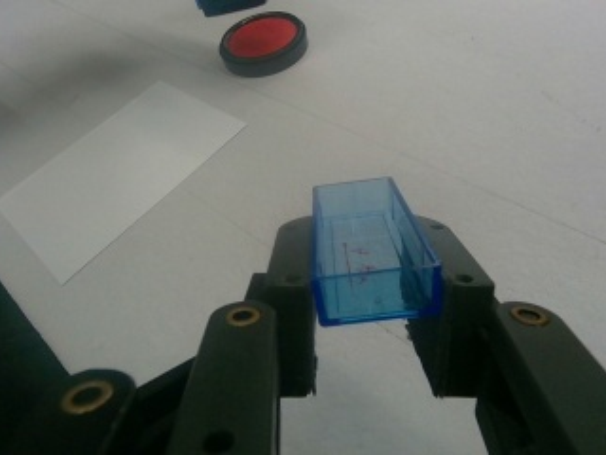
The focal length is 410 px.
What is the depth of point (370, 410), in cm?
16.4
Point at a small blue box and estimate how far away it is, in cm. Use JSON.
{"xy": [377, 283], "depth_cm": 7.9}
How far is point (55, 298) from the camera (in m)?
0.221
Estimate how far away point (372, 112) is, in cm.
26.3
